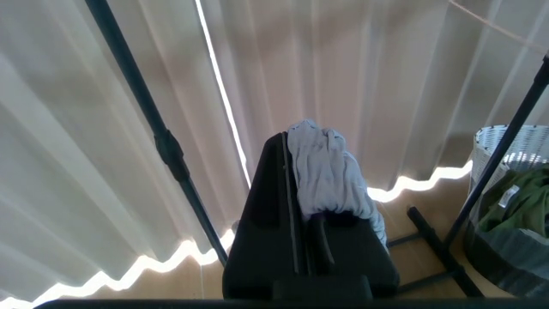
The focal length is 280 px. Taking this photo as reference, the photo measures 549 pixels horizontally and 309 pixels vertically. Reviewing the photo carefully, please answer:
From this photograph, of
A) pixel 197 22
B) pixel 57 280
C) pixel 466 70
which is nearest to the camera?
pixel 197 22

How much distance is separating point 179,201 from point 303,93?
56.4 cm

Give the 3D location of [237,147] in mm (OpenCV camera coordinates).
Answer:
(-104, -24, 878)

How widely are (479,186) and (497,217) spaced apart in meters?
0.101

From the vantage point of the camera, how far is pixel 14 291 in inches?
40.94

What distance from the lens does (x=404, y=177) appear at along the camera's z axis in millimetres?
1089

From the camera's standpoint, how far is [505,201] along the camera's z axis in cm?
78.9

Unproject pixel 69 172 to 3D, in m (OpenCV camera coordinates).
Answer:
(-0.599, 0.052, 0.823)

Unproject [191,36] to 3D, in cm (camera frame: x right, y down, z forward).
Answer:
(-18.4, -27.8, 65.2)

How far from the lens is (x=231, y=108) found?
30.84 inches

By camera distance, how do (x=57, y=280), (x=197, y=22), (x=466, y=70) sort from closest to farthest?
(x=197, y=22)
(x=466, y=70)
(x=57, y=280)

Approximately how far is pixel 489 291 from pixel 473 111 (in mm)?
608

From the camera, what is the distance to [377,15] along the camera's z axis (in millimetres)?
677

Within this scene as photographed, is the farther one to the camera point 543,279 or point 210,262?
point 210,262

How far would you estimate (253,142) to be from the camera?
875 mm

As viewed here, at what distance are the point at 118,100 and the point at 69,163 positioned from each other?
270mm

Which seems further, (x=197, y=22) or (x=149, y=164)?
(x=149, y=164)

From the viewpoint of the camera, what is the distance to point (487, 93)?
87.5 centimetres

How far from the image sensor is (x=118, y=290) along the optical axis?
1.125 metres

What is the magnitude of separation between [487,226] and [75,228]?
4.560 ft

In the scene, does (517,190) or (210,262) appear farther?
(210,262)

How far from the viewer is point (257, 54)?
697 mm

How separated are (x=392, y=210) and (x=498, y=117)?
0.520 metres
